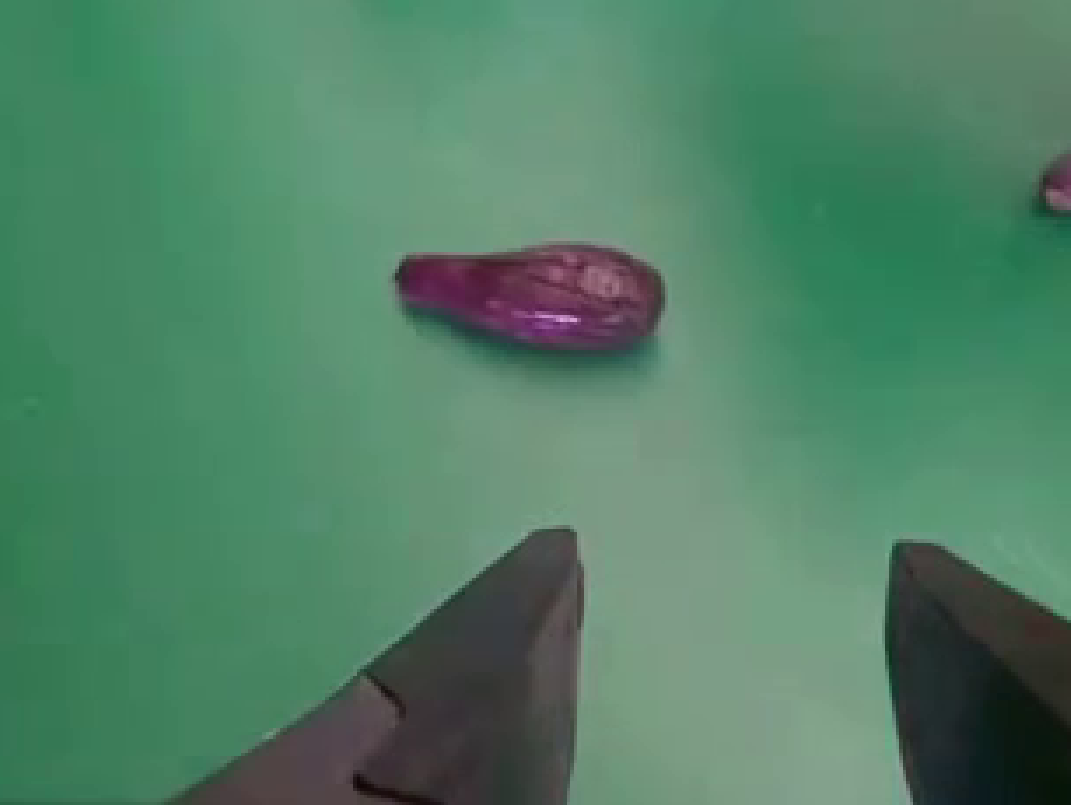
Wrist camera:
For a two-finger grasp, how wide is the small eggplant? 0.022 metres
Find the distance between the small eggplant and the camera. 0.249 metres
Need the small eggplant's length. 0.059 metres
